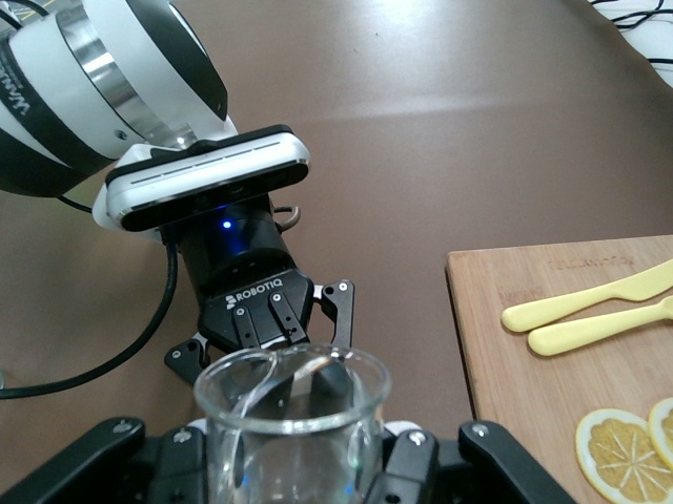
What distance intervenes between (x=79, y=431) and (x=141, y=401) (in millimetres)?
52

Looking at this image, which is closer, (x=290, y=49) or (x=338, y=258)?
(x=338, y=258)

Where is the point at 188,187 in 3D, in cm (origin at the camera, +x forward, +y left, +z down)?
(19.8, 7.3, -3.2)

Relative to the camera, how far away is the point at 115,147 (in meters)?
0.237

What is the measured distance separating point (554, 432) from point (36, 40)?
0.378m

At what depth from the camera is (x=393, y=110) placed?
1.969ft

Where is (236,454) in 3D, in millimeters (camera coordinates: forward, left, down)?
(106, 27, 53)

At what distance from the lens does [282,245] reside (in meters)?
0.235

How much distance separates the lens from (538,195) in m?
0.439

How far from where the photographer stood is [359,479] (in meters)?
0.091

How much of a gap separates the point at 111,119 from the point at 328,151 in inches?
13.94

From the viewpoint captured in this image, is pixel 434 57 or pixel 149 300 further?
pixel 434 57

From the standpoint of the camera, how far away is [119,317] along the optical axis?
406 millimetres

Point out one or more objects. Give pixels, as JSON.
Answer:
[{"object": "tumbler", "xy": [291, 421]}]

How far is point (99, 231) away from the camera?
1.654 feet

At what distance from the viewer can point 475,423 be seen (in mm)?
111

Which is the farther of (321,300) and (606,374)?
(606,374)

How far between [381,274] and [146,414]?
0.237 metres
